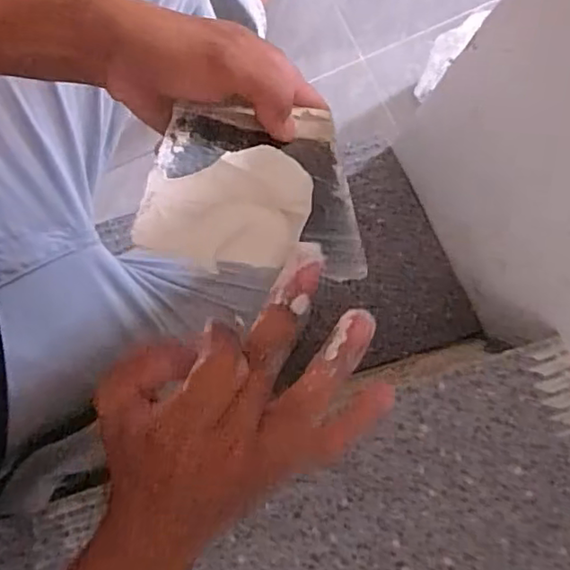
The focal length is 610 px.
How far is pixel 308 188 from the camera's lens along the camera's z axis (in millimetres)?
286

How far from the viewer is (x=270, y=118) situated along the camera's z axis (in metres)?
0.292

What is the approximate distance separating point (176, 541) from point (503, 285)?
39.8 cm

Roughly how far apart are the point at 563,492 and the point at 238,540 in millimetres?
253

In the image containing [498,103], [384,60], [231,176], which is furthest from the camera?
[384,60]

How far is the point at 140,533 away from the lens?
1.008ft

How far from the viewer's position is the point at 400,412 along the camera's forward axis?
1.643ft

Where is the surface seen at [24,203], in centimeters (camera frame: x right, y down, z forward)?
(-21.2, -6.8, 47.9)

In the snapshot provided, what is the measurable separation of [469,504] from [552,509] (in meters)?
0.063

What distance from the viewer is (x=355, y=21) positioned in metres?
1.002

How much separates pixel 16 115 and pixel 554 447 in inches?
19.79

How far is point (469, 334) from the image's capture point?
2.358 feet

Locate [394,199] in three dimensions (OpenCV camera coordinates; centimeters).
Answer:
(13.1, -10.6, 72.5)

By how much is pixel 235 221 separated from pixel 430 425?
30.0 centimetres

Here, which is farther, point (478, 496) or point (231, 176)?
point (478, 496)

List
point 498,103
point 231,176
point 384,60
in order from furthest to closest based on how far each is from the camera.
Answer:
point 384,60 → point 498,103 → point 231,176

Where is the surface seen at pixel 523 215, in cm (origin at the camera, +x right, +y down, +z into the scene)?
(20.3, -6.2, 52.2)

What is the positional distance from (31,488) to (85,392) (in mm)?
76

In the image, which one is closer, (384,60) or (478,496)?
(478,496)

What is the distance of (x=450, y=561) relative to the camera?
0.506 metres

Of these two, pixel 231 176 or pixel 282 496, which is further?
pixel 282 496

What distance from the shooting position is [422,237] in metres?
0.722

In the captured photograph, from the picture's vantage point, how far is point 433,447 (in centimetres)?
50.3
